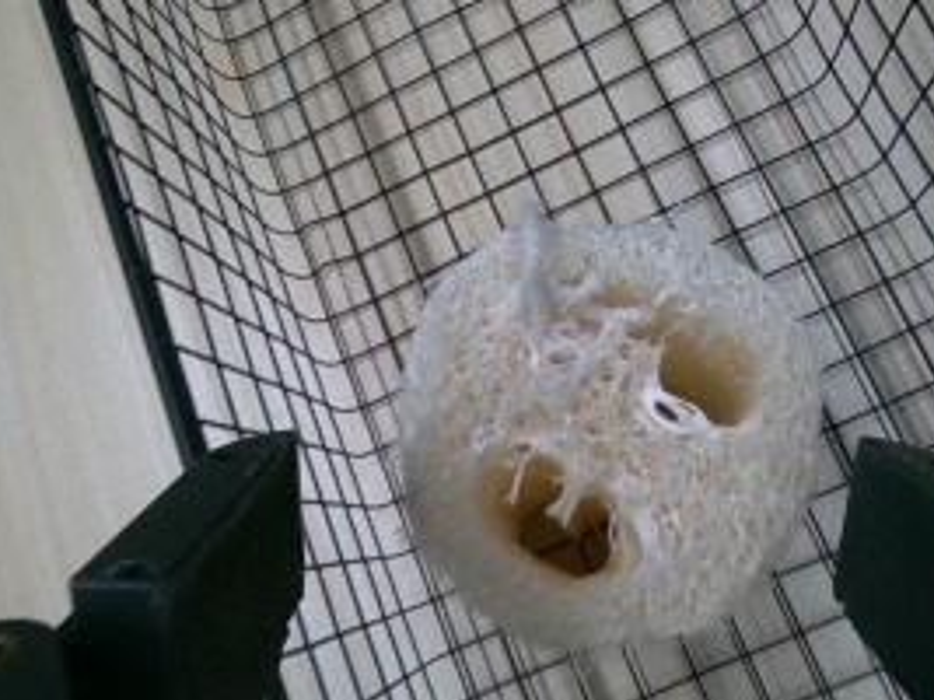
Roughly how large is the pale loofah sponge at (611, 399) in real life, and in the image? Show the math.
Real size ≈ 5.6 cm
Edge pixels: (597, 641), (621, 232)
Size in the image = √((621 − 597)² + (641 − 232)²) = 410 px
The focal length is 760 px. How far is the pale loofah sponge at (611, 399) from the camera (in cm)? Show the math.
Distance from the camera = focal length × real size / size in the image = 760 × 5.6 / 410 = 10.4 cm
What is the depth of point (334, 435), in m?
0.20
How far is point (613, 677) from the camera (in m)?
0.18
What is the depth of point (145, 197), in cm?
22.1
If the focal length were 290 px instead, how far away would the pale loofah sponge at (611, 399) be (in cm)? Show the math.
Distance from the camera = focal length × real size / size in the image = 290 × 5.6 / 410 = 4.0 cm
